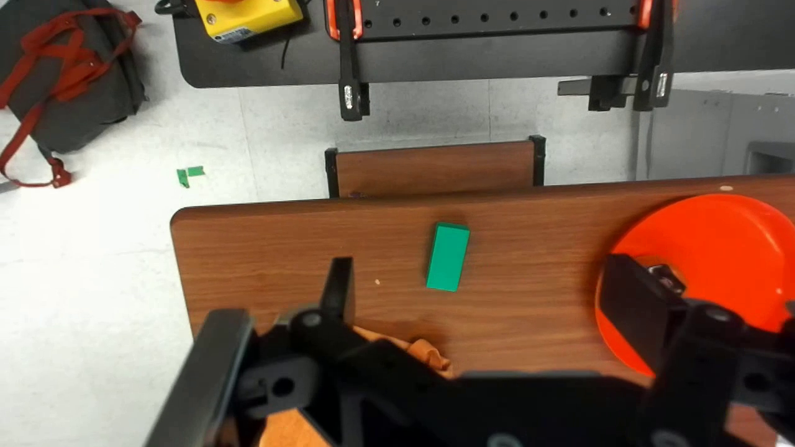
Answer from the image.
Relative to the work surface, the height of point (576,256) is 0.0 cm.
